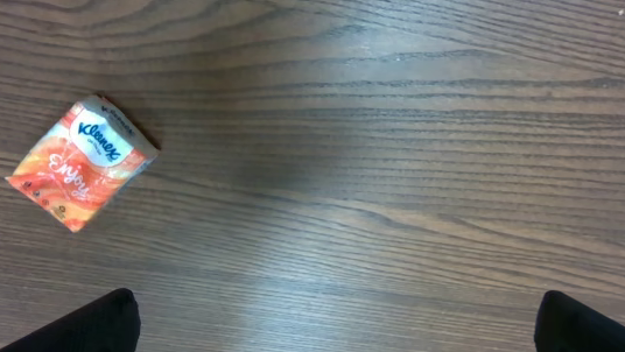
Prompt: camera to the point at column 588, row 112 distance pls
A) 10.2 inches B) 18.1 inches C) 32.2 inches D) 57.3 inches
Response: A

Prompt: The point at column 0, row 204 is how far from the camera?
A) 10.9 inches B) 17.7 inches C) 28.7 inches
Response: A

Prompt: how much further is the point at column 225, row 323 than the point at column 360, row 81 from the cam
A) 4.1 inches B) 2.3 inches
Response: B

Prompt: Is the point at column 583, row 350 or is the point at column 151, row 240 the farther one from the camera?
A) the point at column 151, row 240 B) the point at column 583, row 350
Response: A

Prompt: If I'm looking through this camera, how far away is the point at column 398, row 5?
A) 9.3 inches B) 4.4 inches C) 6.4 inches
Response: A

